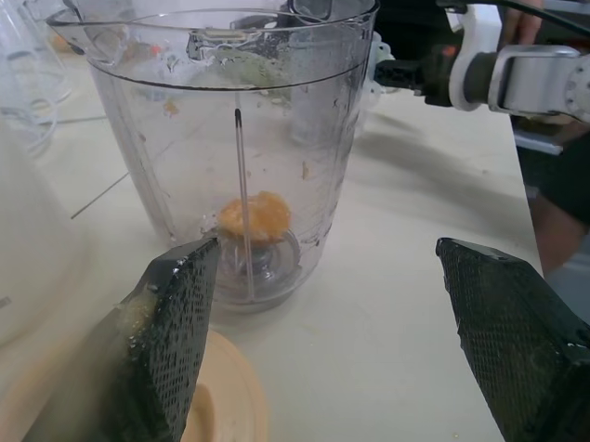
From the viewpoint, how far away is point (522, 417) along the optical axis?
64 mm

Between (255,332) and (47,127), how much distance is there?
1.215 ft

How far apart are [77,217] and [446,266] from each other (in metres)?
0.308

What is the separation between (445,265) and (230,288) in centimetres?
15.0

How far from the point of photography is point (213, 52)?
0.111 metres

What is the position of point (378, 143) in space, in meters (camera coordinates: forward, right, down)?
(0.428, 0.098, -0.091)

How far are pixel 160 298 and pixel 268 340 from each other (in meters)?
0.173

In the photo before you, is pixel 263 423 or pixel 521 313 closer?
pixel 521 313

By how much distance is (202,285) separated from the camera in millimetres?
84

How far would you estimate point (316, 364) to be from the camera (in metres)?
0.214

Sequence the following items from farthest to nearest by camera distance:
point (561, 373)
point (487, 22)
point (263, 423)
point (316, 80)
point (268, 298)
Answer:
point (487, 22) > point (268, 298) > point (263, 423) > point (316, 80) > point (561, 373)

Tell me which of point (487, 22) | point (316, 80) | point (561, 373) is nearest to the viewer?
point (561, 373)

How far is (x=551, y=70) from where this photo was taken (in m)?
0.275

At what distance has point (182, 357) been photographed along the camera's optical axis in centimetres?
7.0

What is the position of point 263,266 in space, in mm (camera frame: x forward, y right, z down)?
(207, -18, 25)

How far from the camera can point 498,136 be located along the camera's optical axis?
0.462m

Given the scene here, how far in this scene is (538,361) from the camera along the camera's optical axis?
60mm

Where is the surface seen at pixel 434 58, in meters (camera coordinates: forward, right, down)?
(0.346, 0.134, -0.156)

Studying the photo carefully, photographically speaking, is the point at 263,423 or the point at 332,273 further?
the point at 332,273

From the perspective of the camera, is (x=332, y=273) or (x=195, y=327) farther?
(x=332, y=273)

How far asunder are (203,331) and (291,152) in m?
0.086

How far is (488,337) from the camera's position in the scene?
7.5 centimetres

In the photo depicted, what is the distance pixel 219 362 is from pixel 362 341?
0.090 meters
